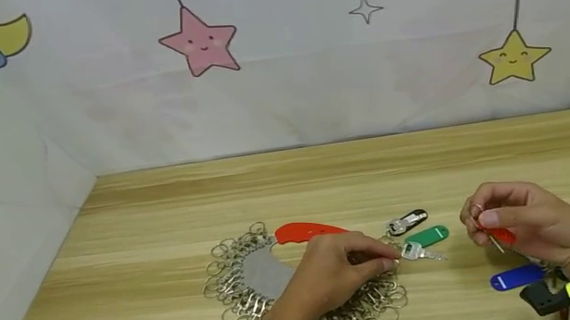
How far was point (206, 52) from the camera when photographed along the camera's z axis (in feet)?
2.09

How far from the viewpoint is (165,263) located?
0.61 metres

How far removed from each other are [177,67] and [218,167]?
0.18 m

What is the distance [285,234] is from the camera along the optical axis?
593 millimetres

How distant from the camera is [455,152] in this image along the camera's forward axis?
23.86 inches

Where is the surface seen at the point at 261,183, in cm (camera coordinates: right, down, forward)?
(-3.3, 4.0, 68.2)

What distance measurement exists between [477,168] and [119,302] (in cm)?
49.6

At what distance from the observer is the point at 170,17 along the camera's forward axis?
611 millimetres

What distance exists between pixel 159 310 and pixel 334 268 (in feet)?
0.80

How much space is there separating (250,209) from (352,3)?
1.069 ft

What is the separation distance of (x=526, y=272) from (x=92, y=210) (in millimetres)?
627

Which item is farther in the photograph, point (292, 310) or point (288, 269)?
point (288, 269)

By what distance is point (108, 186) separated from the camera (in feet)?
2.55

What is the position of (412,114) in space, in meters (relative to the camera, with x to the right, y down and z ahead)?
(0.192, -0.076, 0.675)

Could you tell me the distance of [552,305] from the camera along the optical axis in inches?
14.03

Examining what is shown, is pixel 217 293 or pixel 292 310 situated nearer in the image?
pixel 292 310

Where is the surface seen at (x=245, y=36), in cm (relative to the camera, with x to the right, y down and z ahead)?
(-4.7, -17.4, 61.4)

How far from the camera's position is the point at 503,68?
60.4 cm

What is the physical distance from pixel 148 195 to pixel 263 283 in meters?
0.29

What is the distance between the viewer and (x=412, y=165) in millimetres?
614
